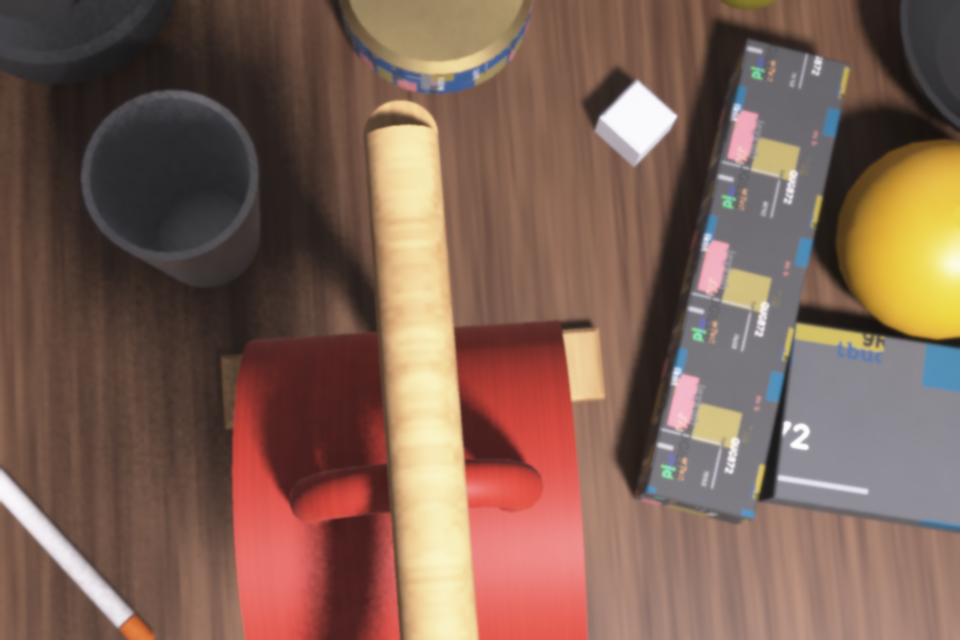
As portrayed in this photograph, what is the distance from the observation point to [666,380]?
65.5cm

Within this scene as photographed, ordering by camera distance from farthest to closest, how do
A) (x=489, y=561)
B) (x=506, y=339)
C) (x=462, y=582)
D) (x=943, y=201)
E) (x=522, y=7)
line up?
(x=522, y=7) → (x=943, y=201) → (x=506, y=339) → (x=489, y=561) → (x=462, y=582)

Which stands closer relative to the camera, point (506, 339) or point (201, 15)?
point (506, 339)

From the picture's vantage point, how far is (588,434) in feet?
2.206

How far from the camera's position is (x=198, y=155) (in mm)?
644

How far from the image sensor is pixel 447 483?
30.1 centimetres

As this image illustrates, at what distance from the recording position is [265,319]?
0.676 m

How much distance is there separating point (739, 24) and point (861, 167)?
0.276ft

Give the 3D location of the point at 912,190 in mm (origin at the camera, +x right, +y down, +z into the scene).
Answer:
(171, -51, 623)

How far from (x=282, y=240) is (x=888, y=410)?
10.47 inches

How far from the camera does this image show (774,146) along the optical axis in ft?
2.162

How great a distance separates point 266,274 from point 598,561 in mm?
188

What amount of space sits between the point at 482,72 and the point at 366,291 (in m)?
0.107

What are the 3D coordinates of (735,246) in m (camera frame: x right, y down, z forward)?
(0.106, -0.030, 0.651)

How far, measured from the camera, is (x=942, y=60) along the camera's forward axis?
2.305 feet

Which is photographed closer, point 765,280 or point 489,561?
point 489,561

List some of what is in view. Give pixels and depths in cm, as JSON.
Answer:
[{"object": "mug", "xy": [341, 425], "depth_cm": 35.8}, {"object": "box", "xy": [743, 284], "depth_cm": 64.8}]

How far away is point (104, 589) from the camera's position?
64.6 centimetres
